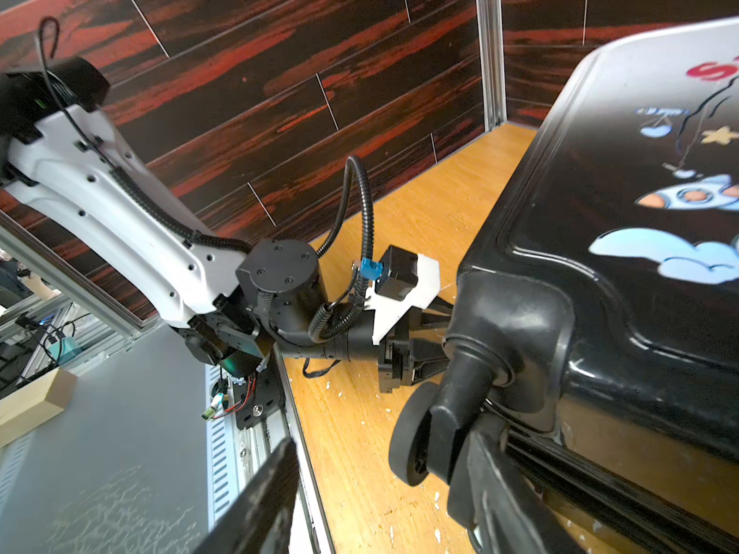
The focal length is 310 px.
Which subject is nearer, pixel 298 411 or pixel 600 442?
pixel 600 442

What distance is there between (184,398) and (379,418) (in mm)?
342

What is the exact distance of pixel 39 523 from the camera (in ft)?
1.453

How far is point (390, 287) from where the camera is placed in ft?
0.800

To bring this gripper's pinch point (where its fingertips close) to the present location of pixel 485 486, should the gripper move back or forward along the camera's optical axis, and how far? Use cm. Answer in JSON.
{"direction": "back", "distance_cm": 1.9}

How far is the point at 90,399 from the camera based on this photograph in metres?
0.590

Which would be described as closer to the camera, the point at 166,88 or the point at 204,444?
the point at 204,444

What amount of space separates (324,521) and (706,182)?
401 mm

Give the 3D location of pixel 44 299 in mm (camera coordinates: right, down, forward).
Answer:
(-960, 61, 925)

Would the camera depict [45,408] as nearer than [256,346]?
No

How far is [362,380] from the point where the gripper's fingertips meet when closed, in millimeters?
345

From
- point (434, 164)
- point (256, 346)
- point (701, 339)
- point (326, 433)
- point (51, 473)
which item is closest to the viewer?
point (701, 339)

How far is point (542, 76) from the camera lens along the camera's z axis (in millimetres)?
669

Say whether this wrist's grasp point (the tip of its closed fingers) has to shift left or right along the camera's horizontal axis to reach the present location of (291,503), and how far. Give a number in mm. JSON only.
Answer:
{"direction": "left", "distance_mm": 24}

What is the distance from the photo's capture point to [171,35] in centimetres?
50.3

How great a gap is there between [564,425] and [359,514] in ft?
0.841

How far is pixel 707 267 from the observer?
129 mm

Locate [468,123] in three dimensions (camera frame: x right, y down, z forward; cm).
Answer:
(25.9, -37.3, 80.3)

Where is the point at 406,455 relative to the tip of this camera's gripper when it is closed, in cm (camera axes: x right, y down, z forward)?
(1.6, 3.1, 5.6)

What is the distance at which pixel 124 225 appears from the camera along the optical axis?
0.270 metres

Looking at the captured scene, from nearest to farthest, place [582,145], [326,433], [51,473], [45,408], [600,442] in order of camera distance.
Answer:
[600,442] → [582,145] → [326,433] → [51,473] → [45,408]

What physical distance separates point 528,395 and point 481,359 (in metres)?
0.031

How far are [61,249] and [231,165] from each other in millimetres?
342

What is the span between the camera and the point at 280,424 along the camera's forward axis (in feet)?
1.391

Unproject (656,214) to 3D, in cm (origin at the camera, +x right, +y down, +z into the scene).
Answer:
(14.3, -2.9, 15.3)

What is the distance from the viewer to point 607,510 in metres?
0.179

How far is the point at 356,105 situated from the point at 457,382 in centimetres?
65.5
